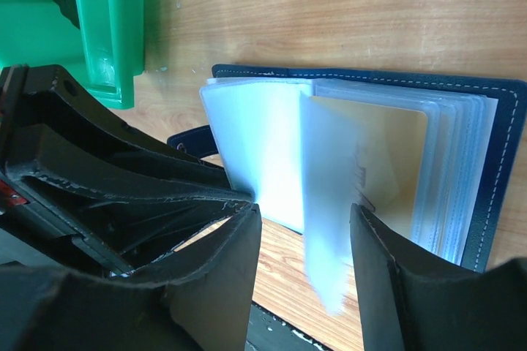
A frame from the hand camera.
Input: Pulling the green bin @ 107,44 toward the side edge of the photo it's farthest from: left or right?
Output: right
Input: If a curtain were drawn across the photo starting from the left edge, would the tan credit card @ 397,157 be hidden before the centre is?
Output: no
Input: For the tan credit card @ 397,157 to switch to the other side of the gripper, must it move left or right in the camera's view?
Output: left
